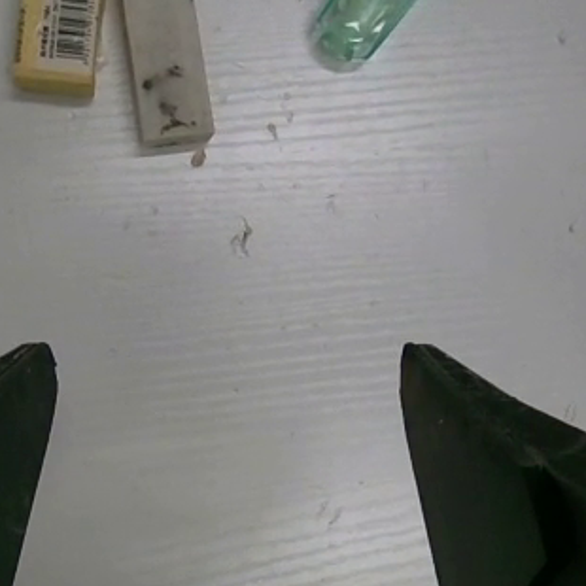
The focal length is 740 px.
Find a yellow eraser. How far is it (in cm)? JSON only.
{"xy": [59, 31], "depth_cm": 20.3}
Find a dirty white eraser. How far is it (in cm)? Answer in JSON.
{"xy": [165, 48], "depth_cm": 21.0}
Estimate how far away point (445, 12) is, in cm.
23.8
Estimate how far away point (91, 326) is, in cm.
21.2
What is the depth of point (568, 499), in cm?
7.2
